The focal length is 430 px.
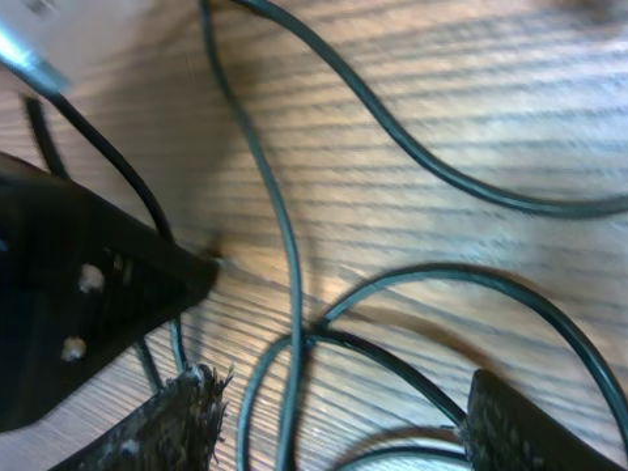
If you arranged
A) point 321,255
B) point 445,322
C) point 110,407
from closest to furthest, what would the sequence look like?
point 445,322, point 321,255, point 110,407

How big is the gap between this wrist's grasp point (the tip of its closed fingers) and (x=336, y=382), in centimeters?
6.5

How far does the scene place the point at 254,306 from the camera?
174mm

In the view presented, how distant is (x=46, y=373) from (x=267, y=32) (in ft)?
0.446

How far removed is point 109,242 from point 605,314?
0.143m

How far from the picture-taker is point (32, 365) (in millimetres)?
101

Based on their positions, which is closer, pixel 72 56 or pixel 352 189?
pixel 72 56

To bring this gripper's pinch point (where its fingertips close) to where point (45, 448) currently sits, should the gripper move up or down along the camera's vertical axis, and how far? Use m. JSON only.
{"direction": "down", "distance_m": 0.084}

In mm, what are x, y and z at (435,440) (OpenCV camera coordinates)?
(41, 69, 139)

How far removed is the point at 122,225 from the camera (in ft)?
0.429

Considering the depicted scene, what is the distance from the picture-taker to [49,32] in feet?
0.325

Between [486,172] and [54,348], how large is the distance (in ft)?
0.421

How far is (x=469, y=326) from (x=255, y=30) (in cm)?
13.7

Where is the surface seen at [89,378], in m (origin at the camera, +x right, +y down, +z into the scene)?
(-0.066, 0.042, 0.131)

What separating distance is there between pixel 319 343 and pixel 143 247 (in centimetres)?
7.0

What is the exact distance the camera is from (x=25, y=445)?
0.843 feet

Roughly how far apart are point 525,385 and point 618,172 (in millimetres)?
68

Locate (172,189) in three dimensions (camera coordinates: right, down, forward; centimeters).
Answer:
(-6.3, -2.1, 19.5)

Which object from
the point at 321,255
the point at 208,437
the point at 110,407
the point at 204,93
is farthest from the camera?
the point at 110,407

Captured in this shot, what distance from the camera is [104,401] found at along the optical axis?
22.2 cm

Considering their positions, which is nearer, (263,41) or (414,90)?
(414,90)

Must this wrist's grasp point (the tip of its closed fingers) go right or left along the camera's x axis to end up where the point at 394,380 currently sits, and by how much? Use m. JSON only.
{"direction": "right", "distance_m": 0.020}

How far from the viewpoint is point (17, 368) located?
0.098m

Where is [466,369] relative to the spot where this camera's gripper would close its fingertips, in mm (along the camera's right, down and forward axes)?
(41, 9, 39)

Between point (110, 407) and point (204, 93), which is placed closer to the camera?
point (204, 93)

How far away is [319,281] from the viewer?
0.521 ft

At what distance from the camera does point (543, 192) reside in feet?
0.396
